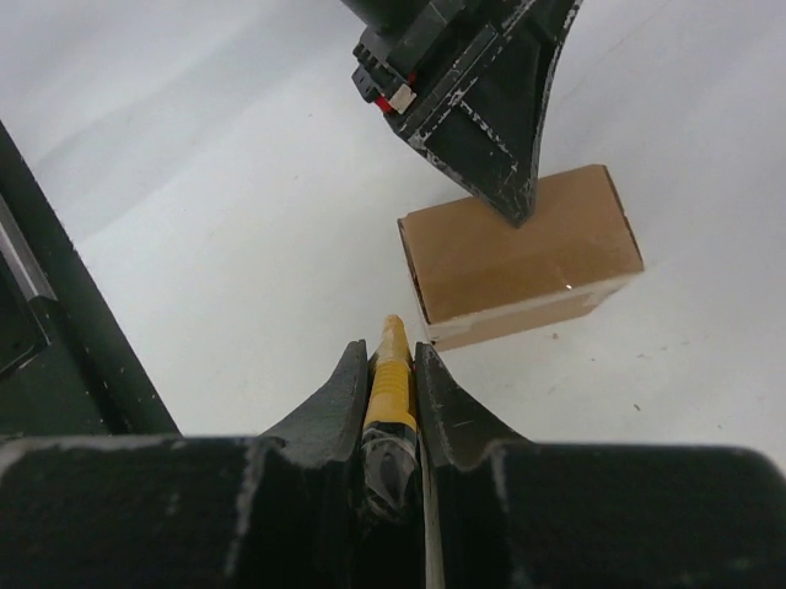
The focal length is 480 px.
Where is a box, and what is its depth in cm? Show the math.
Location: (489, 279)
Edges: (415, 285), (628, 229)
Apparent size = sqrt((628 - 415)^2 + (285 - 229)^2) = 220 px
Actual size: about 10.9 cm
Depth = focal length * actual size / apparent size = 480 * 10.9 / 220 = 23.8 cm
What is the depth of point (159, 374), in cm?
34.8
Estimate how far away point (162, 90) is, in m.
0.410
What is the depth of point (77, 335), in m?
0.366
